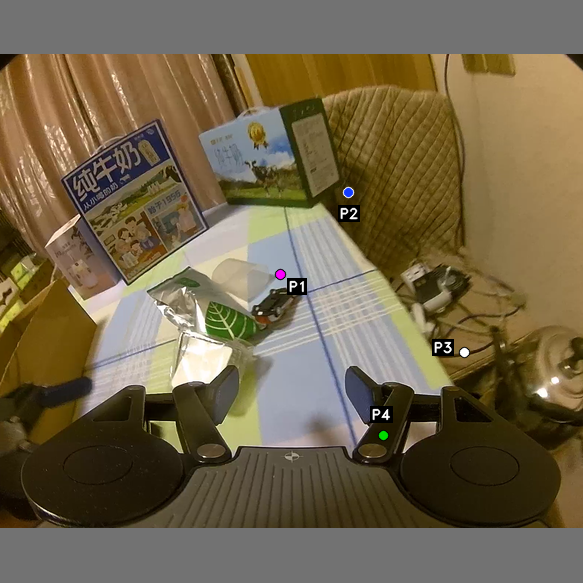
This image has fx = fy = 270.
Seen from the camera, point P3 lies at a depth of 52 cm.
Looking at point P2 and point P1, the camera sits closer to point P1.
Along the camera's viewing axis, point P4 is 6 cm out.
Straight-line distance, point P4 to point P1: 33 cm.
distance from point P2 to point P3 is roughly 47 cm
